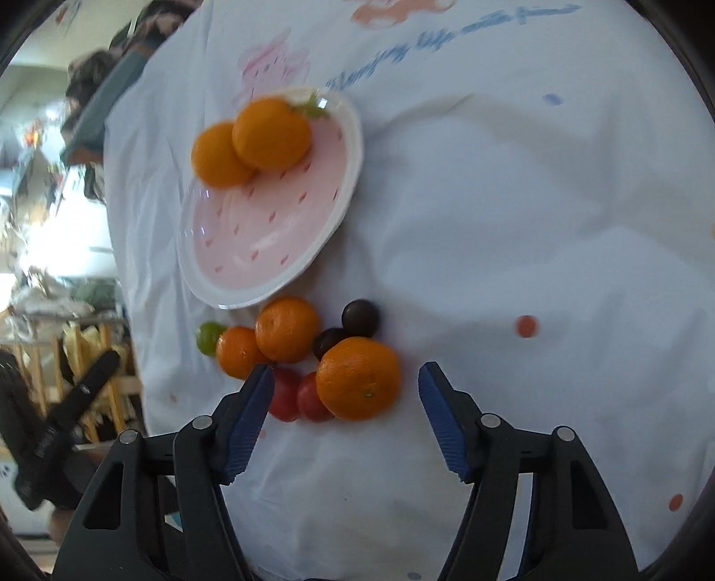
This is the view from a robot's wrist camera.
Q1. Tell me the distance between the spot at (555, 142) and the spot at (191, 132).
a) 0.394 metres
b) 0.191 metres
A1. a

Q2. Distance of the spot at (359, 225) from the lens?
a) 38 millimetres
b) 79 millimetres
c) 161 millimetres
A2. c

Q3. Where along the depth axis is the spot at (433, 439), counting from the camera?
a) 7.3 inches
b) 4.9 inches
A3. b

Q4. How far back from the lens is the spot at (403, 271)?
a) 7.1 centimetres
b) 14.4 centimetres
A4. b

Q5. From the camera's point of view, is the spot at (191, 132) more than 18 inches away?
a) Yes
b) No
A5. b

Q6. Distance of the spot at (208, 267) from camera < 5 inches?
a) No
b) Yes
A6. a

